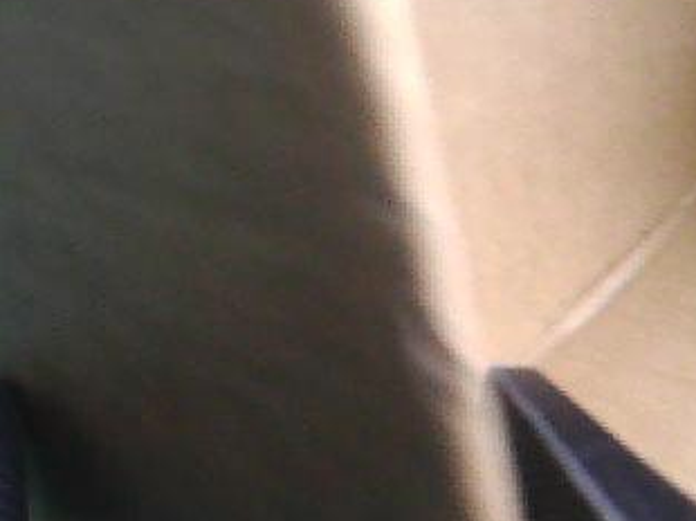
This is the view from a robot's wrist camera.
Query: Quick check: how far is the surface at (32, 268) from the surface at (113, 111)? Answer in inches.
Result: 1.0
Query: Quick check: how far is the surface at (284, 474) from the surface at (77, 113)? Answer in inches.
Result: 1.4
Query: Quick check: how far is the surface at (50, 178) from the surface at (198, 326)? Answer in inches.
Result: 0.7
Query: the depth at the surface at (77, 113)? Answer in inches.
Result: 3.5
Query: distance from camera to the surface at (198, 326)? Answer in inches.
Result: 3.7
